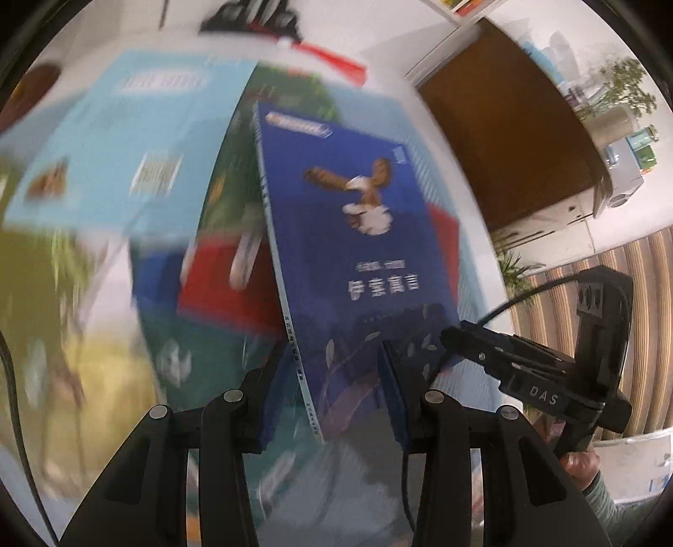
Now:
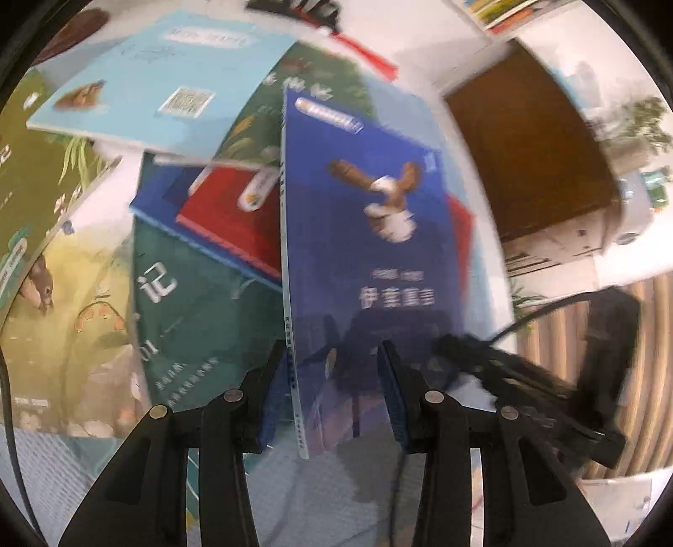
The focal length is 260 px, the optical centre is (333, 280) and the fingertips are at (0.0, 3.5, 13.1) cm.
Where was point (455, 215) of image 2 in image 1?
[431, 203]
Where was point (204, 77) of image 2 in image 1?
[168, 135]
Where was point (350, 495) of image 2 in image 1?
[362, 476]
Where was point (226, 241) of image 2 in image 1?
[229, 312]
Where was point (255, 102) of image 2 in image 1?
[224, 158]
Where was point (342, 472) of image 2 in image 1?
[354, 452]
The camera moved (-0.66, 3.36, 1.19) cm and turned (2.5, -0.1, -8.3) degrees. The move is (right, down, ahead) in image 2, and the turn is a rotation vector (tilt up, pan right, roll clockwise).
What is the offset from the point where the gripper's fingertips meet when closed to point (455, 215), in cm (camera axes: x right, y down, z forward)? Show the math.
Same point in image 1: (431, 203)
Lens distortion: too large to triangulate
Depth by eye ≈ 23.6 cm
Right of the camera ≈ 12.3 cm
Down from the camera ≈ -6.6 cm
Offset = (right, down, depth) - fingertips = (12.3, -6.6, 23.6) - (0.0, 3.5, 13.1) = (12.3, -10.1, 10.5) cm
Between the fingers? no
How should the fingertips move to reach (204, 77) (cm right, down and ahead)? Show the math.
Same point in image 1: (168, 135)
Lens distortion: too large to triangulate
Depth by eye ≈ 12.2 cm
Right of the camera ≈ -9.0 cm
Down from the camera ≈ -14.3 cm
Offset = (right, down, depth) - fingertips = (-9.0, -14.3, 12.2) - (0.0, 3.5, 13.1) = (-9.0, -17.8, -0.9) cm
Between the fingers? no
